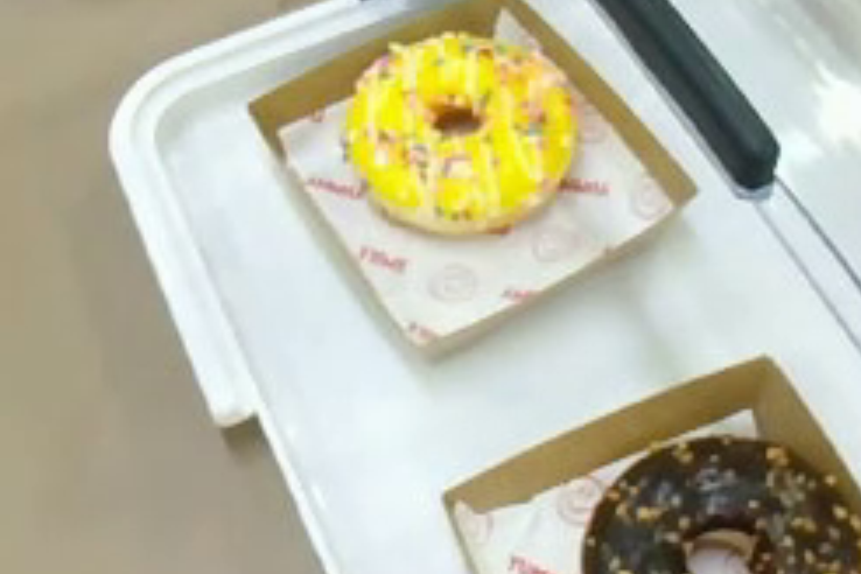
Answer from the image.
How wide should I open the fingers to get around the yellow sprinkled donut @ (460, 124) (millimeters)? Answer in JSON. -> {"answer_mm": 93}
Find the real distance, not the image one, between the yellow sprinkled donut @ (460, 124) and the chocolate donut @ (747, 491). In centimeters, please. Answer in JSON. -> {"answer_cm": 19.2}
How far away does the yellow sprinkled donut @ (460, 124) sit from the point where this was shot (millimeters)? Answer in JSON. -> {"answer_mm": 508}
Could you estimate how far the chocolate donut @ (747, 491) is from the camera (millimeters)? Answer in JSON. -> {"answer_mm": 411}
